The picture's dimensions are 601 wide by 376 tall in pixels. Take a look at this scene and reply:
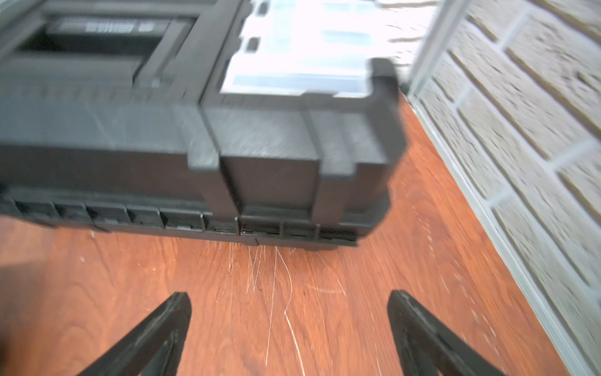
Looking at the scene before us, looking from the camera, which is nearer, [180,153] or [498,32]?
[180,153]

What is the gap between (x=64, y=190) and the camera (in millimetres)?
158

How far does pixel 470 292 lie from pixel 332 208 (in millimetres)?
217

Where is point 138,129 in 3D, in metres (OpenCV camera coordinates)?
(-0.088, -0.030, 0.120)

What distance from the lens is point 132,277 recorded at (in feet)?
0.763

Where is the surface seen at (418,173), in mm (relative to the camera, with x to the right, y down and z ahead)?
(181, -17, 306)

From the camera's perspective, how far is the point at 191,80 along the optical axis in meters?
0.132

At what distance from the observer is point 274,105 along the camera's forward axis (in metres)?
0.122

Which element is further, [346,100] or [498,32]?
[498,32]

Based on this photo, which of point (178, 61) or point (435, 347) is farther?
point (178, 61)

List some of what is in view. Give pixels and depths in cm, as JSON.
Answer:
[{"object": "large black toolbox", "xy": [228, 130], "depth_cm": 11.7}]

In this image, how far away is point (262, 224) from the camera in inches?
6.16

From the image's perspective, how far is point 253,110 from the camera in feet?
0.393

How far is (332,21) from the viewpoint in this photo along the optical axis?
0.588ft

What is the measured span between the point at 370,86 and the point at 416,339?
0.418 ft

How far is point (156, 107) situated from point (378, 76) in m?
0.139

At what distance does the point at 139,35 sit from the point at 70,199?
128 millimetres

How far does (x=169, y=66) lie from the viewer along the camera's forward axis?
0.453ft
